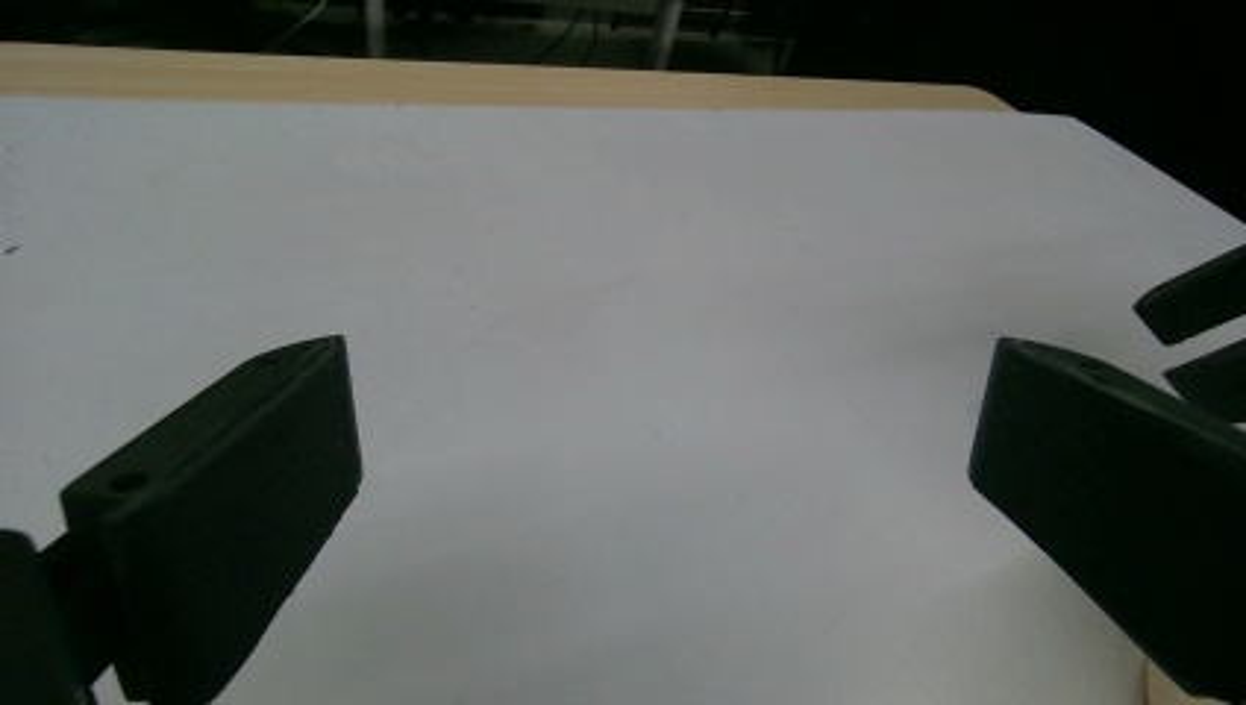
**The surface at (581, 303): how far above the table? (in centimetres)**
approx. 0.0 centimeters

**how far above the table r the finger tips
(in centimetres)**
approx. 9.6 centimeters

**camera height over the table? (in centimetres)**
approx. 17.4 centimeters

